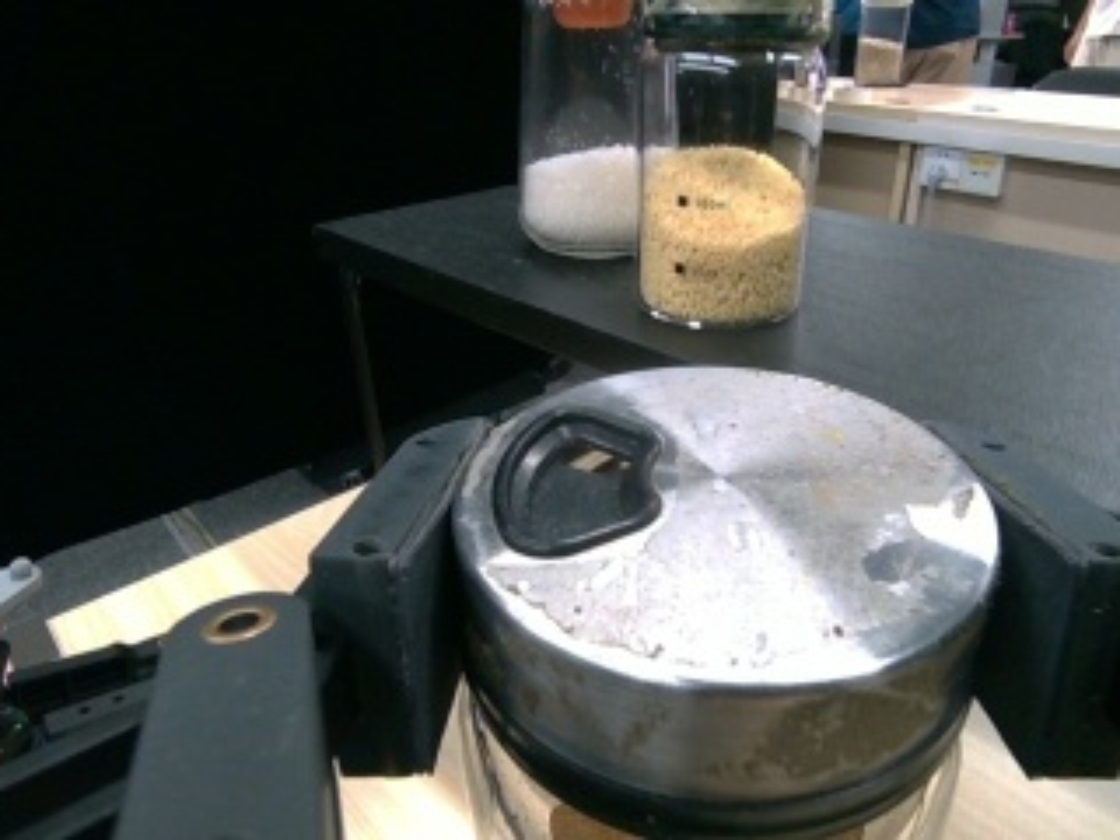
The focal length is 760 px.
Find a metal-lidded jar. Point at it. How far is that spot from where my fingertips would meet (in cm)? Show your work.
Where the fingertips would meet: at (692, 465), depth ≈ 11.2 cm
Metal-lidded jar: at (729, 537), depth ≈ 7.6 cm
Forward = object depth - fingertip depth = 7.6 - 11.2 = -3.6 cm
Right of the fingertips ≈ 0.1 cm
Down from the fingertips ≈ 0.5 cm
Straight-line distance = √(forward² + right² + down²) = √((-3.6)² + 0.1² + 0.5²) = 3.6 cm
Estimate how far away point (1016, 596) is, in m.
0.078
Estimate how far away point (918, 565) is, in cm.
7.2
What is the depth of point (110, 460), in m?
1.198
